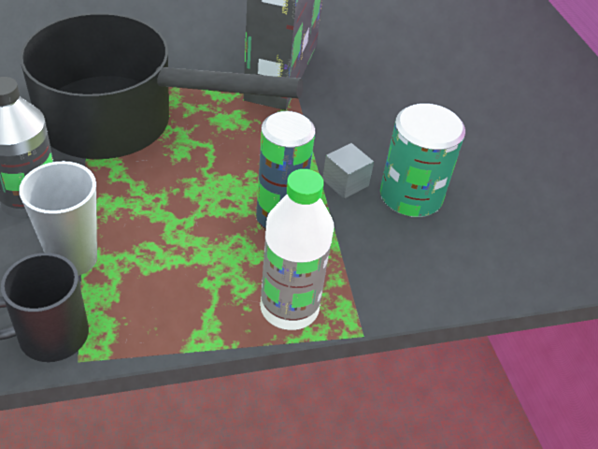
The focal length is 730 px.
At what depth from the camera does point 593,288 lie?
2.598 feet

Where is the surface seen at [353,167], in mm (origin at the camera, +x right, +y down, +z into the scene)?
(62, -64, 832)

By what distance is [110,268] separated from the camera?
752 millimetres

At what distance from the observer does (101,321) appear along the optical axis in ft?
2.318

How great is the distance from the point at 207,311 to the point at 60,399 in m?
0.161

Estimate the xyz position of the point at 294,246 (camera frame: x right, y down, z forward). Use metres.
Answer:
(-0.004, 0.019, 0.632)

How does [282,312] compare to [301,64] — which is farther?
[301,64]

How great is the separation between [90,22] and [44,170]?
0.291 metres

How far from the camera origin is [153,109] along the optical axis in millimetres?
858

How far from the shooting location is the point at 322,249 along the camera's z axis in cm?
64.5

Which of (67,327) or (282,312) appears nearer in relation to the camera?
(67,327)

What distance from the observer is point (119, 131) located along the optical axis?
840 mm

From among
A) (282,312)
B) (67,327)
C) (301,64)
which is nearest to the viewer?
(67,327)

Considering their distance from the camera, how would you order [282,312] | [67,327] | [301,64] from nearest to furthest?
[67,327] → [282,312] → [301,64]

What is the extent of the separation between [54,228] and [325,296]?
27.6 centimetres

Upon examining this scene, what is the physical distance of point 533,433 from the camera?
141.1cm

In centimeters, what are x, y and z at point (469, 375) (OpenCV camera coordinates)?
(34.1, 30.3, 148.6)

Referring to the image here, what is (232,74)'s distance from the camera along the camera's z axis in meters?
0.814

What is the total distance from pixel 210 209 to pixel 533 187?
0.388 m

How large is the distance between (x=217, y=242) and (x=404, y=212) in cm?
21.5

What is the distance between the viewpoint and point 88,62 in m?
0.947

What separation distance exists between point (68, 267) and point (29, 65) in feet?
1.072
